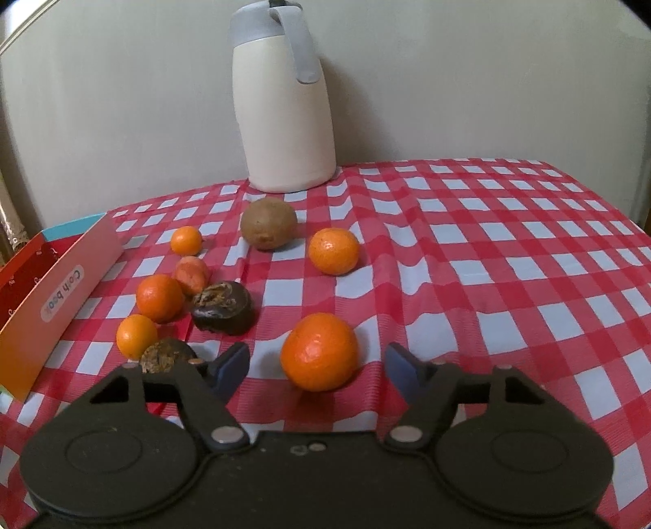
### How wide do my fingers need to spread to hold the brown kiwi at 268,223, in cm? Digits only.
5.2

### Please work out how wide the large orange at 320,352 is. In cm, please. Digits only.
3.8

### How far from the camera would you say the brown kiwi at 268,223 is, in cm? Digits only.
25.3

